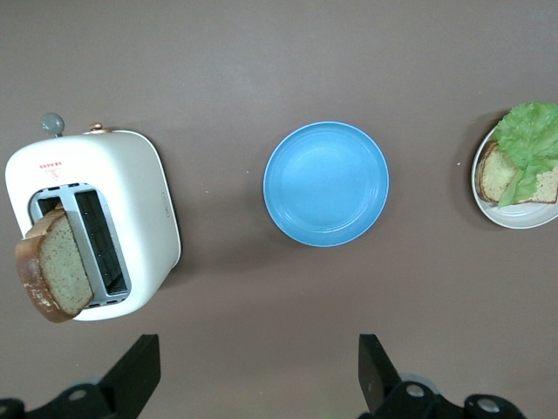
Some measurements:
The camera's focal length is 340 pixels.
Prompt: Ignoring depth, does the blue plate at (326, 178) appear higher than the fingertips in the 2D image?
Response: yes

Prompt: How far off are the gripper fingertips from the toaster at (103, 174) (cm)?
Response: 29.9

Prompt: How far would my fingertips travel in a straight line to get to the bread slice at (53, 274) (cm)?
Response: 28.1

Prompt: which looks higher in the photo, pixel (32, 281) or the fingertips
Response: pixel (32, 281)

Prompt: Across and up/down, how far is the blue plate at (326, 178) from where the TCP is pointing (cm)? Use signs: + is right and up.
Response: (8.1, 8.4)

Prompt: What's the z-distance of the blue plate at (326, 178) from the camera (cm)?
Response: 54.4

